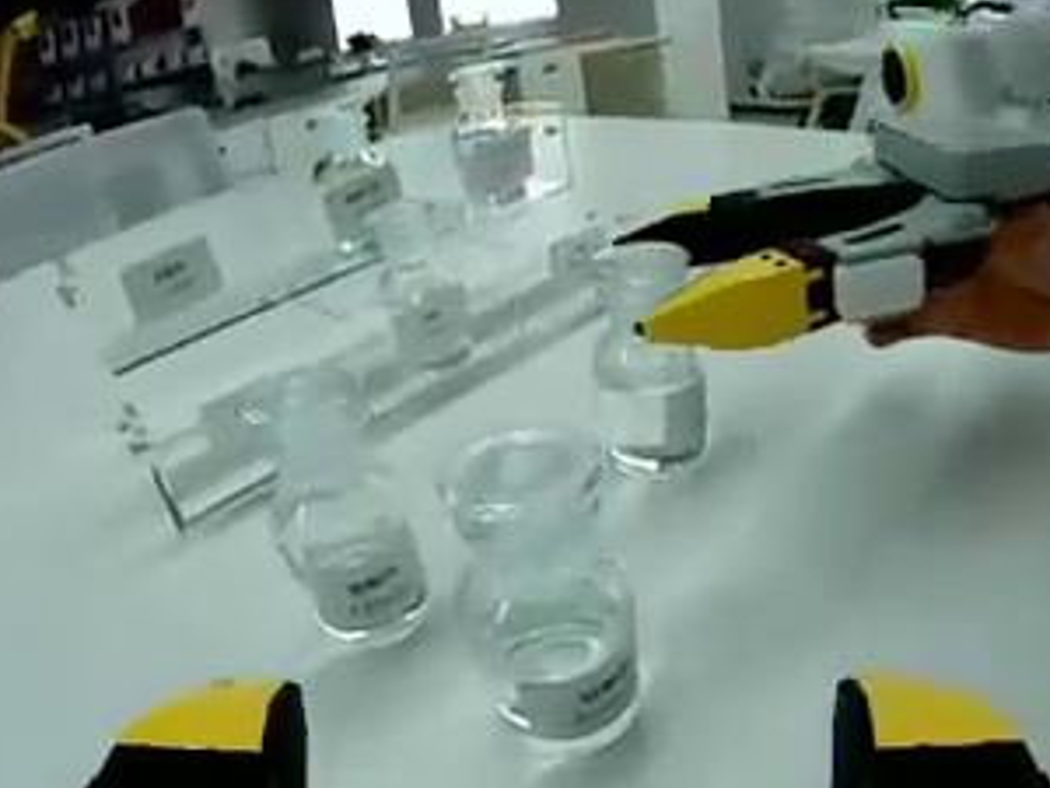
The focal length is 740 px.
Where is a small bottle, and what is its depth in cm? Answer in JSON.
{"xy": [428, 313], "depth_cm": 38.9}
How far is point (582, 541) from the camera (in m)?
0.168
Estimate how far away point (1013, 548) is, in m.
0.227
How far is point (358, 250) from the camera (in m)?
0.395
